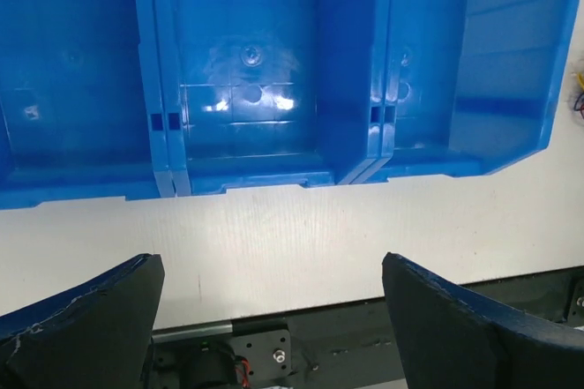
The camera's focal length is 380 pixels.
How far are the fingers' ends from the blue bin at (29, 114)?
A. 7.6 cm B. 29.0 cm C. 14.8 cm
B
